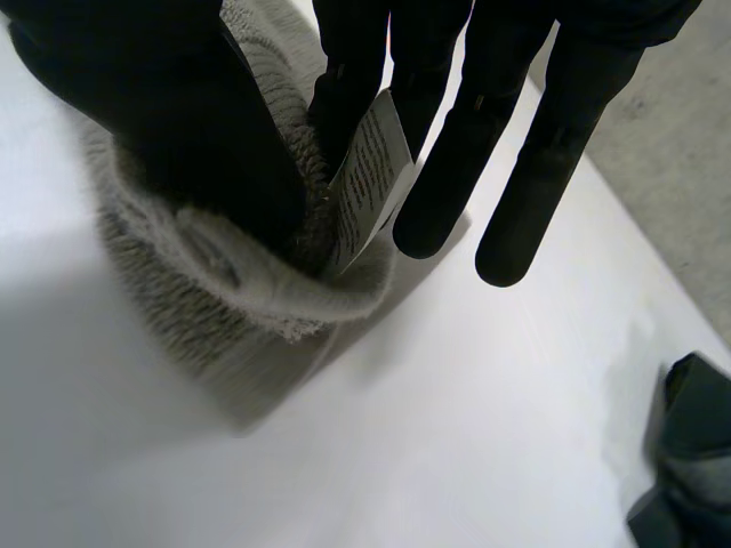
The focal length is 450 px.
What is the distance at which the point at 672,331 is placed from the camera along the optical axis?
421mm

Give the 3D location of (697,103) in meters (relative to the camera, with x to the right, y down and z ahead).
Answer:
(0.372, -0.185, 0.494)

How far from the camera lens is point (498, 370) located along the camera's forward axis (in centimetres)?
22.9

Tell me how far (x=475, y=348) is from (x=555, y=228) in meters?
0.194

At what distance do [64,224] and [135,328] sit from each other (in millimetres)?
39

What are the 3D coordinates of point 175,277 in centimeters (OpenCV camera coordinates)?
(-6.0, 0.2, 14.4)

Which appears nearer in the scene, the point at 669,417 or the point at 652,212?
the point at 669,417

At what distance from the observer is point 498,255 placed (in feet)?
0.387

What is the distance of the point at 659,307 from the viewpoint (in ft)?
1.424

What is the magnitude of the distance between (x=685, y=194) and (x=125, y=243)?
59.3 cm

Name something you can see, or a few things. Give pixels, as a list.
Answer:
- bunched towel (218, 287)

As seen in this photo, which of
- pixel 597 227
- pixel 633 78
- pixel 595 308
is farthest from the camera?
pixel 633 78

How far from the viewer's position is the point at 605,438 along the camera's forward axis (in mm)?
258

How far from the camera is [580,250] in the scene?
38.0 cm

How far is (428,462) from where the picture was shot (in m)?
0.174

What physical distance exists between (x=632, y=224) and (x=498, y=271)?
512mm

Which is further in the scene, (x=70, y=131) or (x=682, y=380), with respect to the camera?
(x=682, y=380)

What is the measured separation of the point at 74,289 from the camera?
129mm
